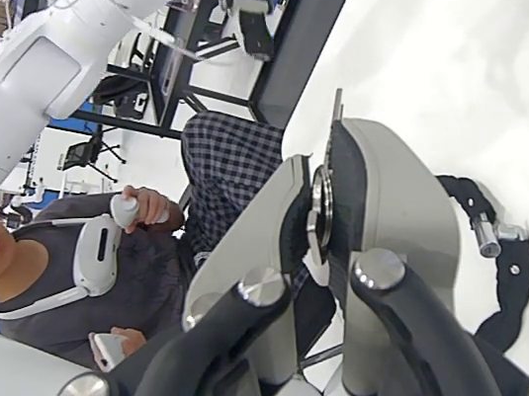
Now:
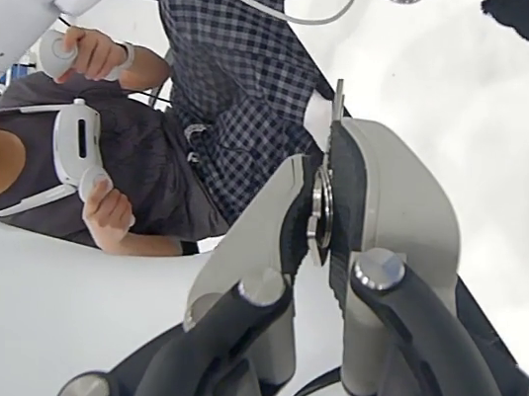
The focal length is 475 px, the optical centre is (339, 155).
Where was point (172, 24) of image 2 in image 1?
[190, 160]
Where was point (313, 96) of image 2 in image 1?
hidden
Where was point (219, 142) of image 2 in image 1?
hidden
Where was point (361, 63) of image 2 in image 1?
hidden
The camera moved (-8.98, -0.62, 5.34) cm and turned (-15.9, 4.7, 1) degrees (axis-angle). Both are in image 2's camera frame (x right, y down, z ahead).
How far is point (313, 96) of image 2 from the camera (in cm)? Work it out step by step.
Same point in image 1: hidden, so can't triangulate
Estimated depth ~ 85.7 cm
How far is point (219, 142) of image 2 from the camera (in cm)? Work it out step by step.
Same point in image 1: hidden, so can't triangulate
Estimated depth ~ 94.9 cm
